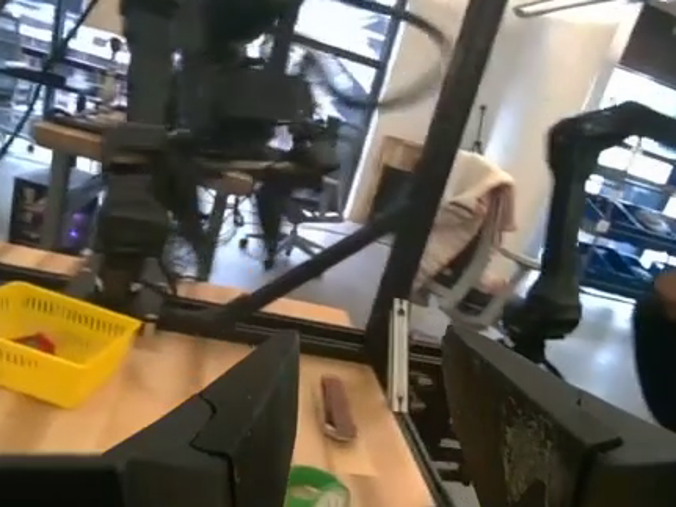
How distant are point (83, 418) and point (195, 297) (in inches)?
12.24

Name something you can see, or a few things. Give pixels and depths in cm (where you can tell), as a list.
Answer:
- yellow tray (38, 336): 54.0 cm
- green ring (312, 493)

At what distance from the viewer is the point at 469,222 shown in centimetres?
219.4

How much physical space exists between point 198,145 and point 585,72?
4301mm

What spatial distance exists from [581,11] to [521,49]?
1.620ft

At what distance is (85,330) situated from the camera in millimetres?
548

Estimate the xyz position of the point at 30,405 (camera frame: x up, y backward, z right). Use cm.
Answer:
(-14.0, -45.9, -28.4)

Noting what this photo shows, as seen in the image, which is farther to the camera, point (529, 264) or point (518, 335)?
point (529, 264)

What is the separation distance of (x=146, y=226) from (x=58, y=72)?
410.7 centimetres

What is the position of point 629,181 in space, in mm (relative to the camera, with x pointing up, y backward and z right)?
(557, -3932, 2252)

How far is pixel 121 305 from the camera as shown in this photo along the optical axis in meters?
0.627

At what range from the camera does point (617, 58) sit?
3.911 meters

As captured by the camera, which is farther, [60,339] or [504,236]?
[504,236]

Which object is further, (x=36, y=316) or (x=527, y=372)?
(x=36, y=316)

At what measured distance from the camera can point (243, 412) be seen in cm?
6.8

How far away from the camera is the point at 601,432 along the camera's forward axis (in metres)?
0.062

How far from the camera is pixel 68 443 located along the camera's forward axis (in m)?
0.430

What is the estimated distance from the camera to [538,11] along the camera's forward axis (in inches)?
153.35
